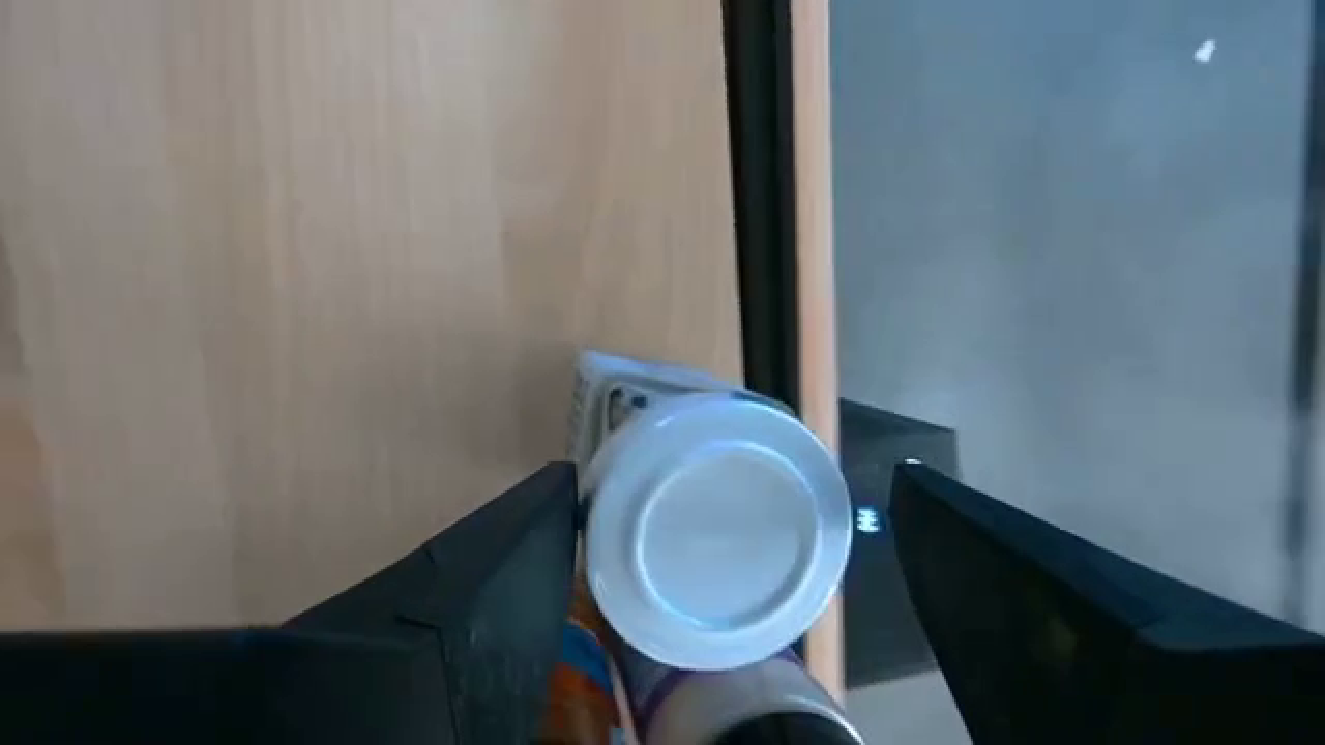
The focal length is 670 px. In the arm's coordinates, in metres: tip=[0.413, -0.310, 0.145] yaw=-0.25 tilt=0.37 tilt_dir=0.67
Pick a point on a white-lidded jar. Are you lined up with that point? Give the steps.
White-lidded jar: at (717, 530)
Going straight down, the gripper lands at: (734, 489)
Error right in the picture ~ -0.004 m
Error up in the picture ~ -0.005 m
Picture right, in the arm's axes = (cos(yaw), sin(yaw)) = (cos(-0.25), sin(-0.25)) = (0.969, -0.247)
Picture up, in the arm's axes = (-sin(yaw), cos(yaw)) = (0.247, 0.969)
Move = error right * picture right + error up * picture up = -0.004 * (0.969, -0.247) + (-0.005) * (0.247, 0.969) = (-0.005, -0.004) m
New position = tip + move = (0.413, -0.310) + (-0.005, -0.004) = (0.408, -0.314) m
Length of the move = sqrt((-0.005)**2 + (-0.004)**2) = 0.006 m
Lined up (within 0.02 m)? 0.006 < 0.02, so yes
